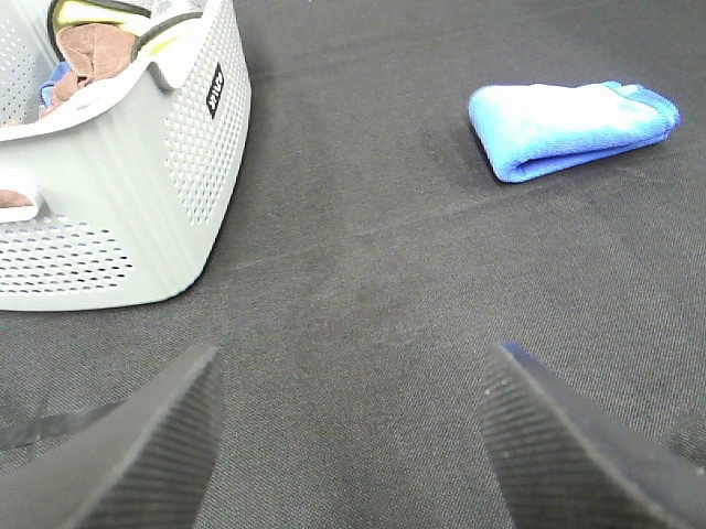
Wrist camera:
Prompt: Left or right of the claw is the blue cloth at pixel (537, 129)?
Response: Right.

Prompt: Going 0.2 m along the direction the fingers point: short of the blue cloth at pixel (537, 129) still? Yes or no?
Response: Yes.

